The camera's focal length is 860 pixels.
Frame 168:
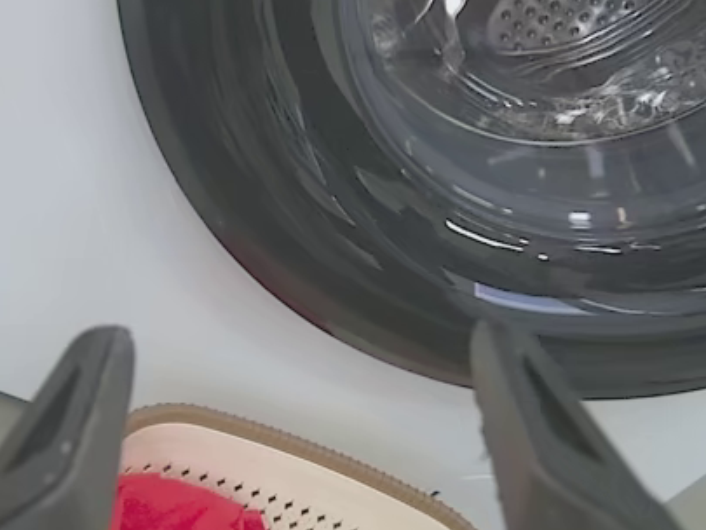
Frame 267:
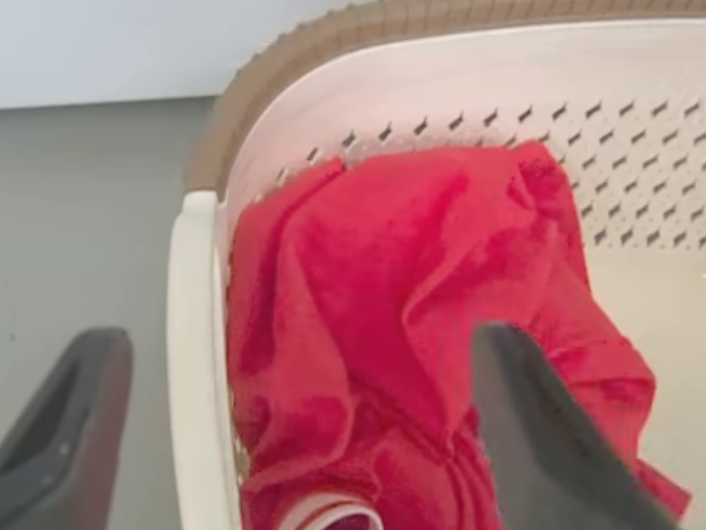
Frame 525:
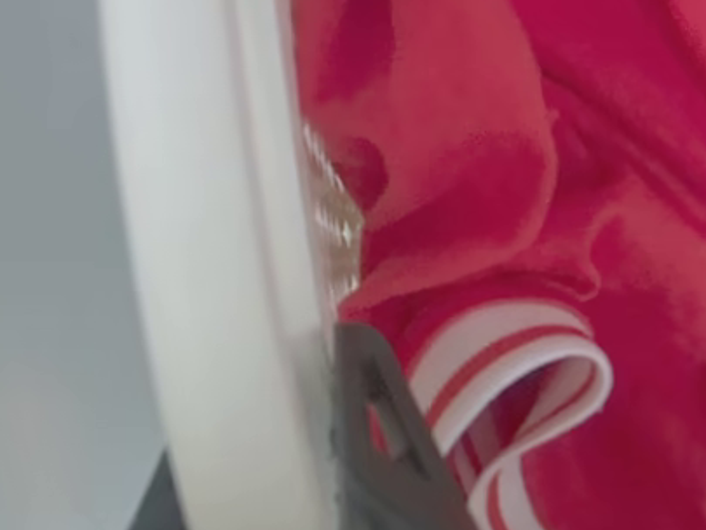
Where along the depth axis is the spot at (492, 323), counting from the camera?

Approximately 12.5 centimetres

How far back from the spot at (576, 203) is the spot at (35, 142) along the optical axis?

Approximately 9.1 centimetres

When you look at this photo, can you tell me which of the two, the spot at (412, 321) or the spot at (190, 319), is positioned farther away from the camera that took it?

The spot at (412, 321)

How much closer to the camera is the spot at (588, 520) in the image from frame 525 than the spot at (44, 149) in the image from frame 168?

31.9 centimetres

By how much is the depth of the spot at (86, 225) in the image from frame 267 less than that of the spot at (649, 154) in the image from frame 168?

14.6 centimetres

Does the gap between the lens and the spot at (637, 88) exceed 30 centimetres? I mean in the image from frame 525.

No

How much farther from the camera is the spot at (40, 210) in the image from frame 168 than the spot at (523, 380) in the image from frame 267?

40.1 centimetres

